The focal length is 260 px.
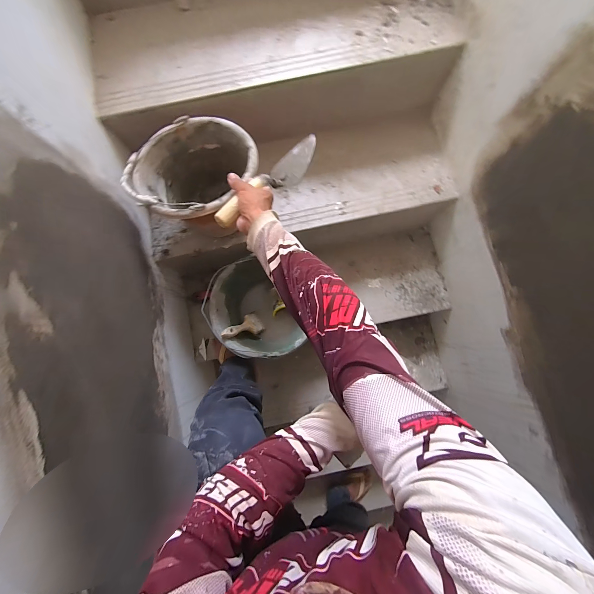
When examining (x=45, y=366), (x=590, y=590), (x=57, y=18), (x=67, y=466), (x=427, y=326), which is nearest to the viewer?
(x=590, y=590)

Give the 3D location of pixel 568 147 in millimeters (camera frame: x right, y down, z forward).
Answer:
(448, -246, 437)

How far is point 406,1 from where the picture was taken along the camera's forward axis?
60.9 cm

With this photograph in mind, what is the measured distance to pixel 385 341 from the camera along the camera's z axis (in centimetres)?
32.4

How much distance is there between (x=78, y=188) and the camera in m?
0.47

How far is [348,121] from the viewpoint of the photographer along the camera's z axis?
706mm

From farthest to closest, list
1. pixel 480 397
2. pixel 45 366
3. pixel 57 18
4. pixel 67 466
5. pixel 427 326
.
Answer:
pixel 427 326
pixel 480 397
pixel 57 18
pixel 67 466
pixel 45 366

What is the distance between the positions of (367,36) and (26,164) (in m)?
0.71

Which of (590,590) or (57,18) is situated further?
(57,18)

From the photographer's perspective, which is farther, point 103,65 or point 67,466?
point 103,65

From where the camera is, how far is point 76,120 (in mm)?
512

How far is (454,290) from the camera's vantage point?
2.707ft

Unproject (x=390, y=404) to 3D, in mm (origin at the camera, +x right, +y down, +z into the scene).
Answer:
(89, 103, 253)

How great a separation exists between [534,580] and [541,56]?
694mm

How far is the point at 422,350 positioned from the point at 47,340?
41.23 inches

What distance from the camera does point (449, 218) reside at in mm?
778

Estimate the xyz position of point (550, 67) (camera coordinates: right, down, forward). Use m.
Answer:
(0.418, -0.380, 0.438)

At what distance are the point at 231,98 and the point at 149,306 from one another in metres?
0.51

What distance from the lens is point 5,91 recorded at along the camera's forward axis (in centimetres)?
37.3

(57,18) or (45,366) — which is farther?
(57,18)

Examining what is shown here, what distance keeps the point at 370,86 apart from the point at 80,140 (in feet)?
2.15

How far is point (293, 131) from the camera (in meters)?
0.69

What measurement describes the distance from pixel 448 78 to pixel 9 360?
0.99 metres
